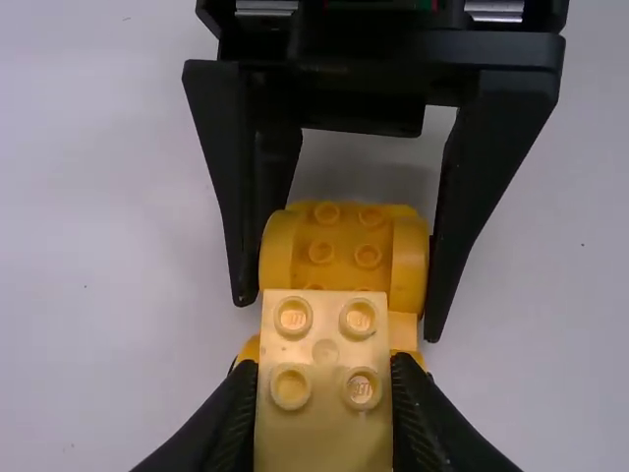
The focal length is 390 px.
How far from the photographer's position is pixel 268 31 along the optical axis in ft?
0.39

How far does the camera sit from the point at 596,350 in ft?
0.44

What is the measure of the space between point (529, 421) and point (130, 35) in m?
0.29

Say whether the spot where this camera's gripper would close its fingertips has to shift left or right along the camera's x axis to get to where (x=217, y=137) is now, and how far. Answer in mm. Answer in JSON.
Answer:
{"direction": "left", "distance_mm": 32}

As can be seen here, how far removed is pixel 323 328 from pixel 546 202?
0.13m

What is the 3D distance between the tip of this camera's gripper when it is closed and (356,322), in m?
0.02

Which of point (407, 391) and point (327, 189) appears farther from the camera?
point (327, 189)

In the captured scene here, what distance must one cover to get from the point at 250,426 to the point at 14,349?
12.5cm

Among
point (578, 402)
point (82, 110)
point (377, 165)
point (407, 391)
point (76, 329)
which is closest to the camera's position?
point (407, 391)

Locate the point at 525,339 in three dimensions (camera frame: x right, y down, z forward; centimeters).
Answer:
(7.3, 3.6, 13.8)

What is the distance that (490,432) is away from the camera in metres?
0.12

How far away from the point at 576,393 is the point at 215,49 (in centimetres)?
24.5

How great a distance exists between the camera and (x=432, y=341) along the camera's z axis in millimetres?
123

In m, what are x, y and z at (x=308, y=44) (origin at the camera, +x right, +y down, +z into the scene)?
(-0.004, -0.052, 0.102)

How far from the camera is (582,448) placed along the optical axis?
4.77 inches

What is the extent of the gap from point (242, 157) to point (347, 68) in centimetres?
4.0

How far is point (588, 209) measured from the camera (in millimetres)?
162

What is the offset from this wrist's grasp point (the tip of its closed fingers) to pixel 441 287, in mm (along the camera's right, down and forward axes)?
(35, -20, 18)

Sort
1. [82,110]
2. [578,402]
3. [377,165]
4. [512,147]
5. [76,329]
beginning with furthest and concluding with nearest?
[82,110] > [377,165] > [76,329] > [578,402] > [512,147]

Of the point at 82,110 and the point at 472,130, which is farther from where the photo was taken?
the point at 82,110

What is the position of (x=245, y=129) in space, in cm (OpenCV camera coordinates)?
(-2.3, -3.3, 11.3)

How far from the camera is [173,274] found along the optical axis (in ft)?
0.52

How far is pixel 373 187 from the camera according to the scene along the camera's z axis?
0.17 metres

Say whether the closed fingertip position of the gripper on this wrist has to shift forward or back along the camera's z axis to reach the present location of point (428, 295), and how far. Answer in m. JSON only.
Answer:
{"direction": "forward", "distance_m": 0.021}

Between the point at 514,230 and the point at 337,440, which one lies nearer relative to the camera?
the point at 337,440

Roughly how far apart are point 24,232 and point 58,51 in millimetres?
134

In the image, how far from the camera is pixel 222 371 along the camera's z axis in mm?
139
